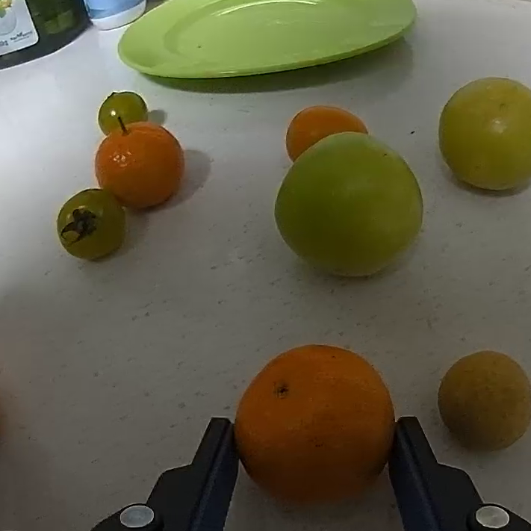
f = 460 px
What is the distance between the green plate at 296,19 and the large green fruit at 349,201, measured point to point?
About 25.7 cm.

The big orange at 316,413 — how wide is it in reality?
About 3.9 cm.

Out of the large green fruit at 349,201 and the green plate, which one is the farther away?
The green plate.

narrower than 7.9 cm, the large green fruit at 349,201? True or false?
True.

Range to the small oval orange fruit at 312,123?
About 18.5 cm.

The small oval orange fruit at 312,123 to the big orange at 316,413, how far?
About 13.1 cm.

